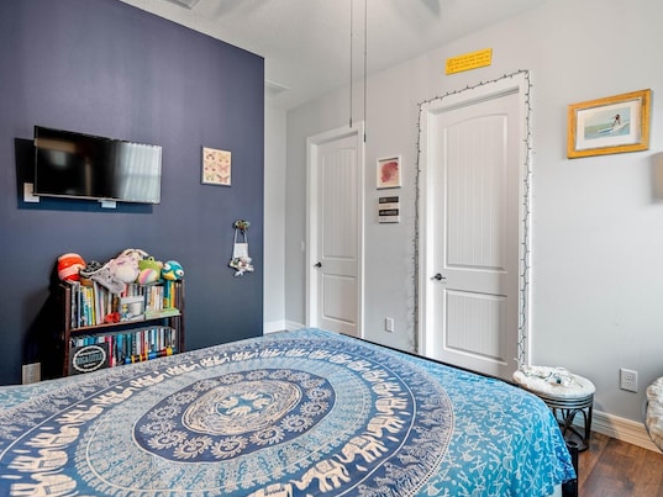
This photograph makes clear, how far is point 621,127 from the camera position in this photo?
203 centimetres

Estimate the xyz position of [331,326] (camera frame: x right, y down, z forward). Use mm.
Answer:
(5, 843, 3970)

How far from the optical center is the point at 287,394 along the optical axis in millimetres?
1229

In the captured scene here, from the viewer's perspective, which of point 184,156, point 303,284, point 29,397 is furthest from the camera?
point 303,284

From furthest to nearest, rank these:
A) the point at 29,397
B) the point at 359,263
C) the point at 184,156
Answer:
the point at 359,263 > the point at 184,156 > the point at 29,397

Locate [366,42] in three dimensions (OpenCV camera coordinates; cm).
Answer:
(28, -162, 288)

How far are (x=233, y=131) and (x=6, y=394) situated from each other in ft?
7.57

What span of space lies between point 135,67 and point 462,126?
7.79 feet

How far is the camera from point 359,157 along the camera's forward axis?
3.55 meters

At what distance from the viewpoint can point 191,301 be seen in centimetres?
282

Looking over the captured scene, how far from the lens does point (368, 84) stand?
11.4ft

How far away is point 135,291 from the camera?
237 centimetres

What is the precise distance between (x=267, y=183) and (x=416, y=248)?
81.1 inches

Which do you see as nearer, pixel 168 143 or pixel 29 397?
pixel 29 397

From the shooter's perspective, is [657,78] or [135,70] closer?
[657,78]

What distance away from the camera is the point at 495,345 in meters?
2.66

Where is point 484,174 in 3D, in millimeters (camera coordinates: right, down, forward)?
(1148, -554, 2697)

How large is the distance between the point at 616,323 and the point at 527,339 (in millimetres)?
519

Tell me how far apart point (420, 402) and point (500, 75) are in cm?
240

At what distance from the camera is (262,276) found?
3202mm

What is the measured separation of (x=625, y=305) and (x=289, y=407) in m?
2.04

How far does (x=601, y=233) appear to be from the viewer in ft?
6.92
